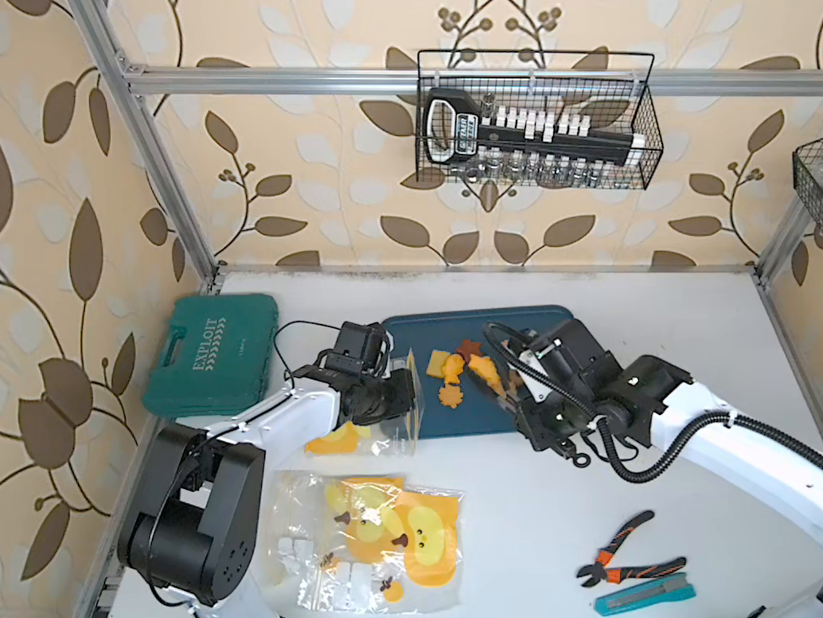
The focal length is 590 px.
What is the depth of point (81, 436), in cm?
86.5
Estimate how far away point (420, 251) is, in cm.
123.2
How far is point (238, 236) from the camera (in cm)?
121.4
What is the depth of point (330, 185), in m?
1.106
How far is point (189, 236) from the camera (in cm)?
118.2
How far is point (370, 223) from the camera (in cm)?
118.4
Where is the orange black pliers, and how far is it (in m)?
(602, 570), 0.839 m
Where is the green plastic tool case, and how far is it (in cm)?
(217, 350), 103.6 cm
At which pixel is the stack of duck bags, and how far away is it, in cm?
(360, 544), 85.4 cm
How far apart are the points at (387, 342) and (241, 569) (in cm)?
35.8
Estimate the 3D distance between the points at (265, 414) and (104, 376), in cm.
51.3
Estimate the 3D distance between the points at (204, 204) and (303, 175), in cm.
22.4
